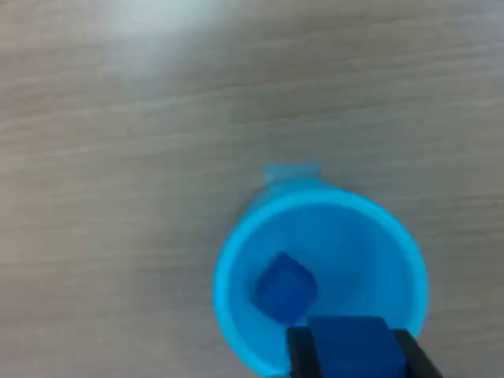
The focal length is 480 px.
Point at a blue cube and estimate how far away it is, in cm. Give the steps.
Position in the image: (286, 287)
Edge pixels: (267, 314), (305, 268)
Span in pixels = √((305 - 267)² + (314 - 268)²) = 60 px
Real span ≈ 3.5 cm
Distance = focal length · real span / span in pixels = 480 · 3.5 / 60 = 28.0 cm
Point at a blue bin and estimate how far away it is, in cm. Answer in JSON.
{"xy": [363, 259], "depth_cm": 28.1}
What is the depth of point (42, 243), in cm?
29.8
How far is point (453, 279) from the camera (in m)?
0.301
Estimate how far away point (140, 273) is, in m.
0.301
